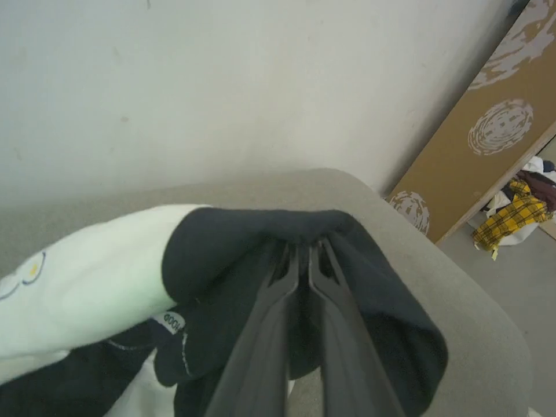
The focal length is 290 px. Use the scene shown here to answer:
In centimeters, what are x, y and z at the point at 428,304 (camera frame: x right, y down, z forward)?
(17.9, 11.6, 32.4)

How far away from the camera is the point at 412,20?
483mm

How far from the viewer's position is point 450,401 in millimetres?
253

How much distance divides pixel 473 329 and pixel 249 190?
321mm

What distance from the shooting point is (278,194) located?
37.5cm

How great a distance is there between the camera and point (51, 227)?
0.26 meters

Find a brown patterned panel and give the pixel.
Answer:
(524,116)

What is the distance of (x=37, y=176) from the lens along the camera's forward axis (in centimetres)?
34.7

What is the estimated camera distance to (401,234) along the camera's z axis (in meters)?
0.40

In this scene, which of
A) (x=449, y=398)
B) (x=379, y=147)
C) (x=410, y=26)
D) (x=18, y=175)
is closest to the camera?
(x=449, y=398)

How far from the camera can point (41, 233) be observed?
0.25 metres

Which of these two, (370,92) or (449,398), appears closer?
(449,398)

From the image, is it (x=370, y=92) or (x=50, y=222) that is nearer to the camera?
(x=50, y=222)

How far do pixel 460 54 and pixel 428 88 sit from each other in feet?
0.34

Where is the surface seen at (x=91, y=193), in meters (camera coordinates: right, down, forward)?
(-0.242, -0.020, 0.397)

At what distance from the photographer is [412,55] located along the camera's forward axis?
0.54 m

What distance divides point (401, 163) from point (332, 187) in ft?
1.77

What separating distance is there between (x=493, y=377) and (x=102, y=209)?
0.44 metres
